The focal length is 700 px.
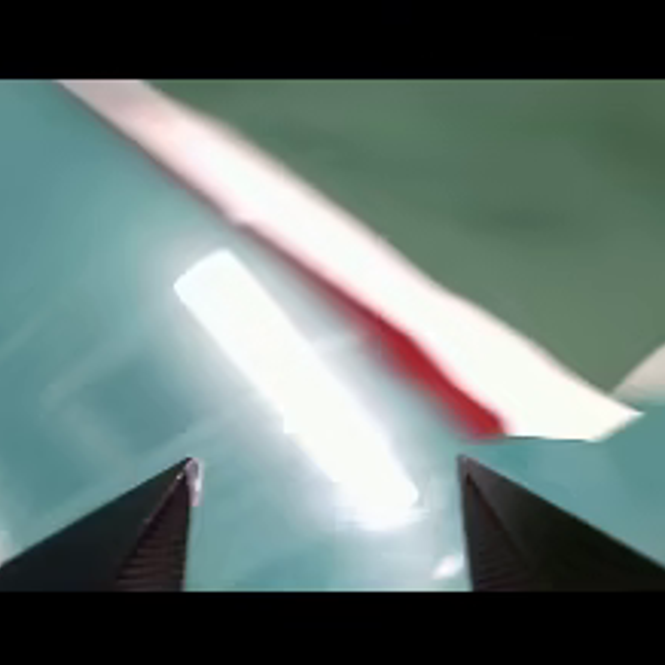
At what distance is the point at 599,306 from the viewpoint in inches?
14.62

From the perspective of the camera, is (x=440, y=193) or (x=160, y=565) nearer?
(x=160, y=565)

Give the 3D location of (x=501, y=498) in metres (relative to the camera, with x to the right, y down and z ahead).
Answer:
(0.033, 0.033, 0.139)

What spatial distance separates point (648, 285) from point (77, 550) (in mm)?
327

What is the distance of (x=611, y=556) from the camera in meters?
0.113

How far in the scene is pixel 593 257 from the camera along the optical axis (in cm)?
36.6

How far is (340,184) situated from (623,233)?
145 millimetres

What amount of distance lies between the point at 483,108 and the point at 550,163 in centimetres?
4.3

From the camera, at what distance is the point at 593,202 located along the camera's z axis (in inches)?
14.20

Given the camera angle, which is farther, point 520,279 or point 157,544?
point 520,279

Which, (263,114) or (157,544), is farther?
(263,114)

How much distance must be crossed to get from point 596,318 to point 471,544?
0.815ft

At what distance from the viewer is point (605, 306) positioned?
1.216 ft

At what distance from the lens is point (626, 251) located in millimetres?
363

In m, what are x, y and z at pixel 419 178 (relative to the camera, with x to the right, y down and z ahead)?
(0.045, -0.080, 0.373)

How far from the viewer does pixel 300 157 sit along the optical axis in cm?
38.3

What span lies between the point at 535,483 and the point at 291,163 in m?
0.225

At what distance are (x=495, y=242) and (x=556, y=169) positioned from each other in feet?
0.147

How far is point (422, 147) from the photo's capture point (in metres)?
0.370

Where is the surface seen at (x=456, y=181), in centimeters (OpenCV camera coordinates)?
(6.3, -7.8, 37.0)

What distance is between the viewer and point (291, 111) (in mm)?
379
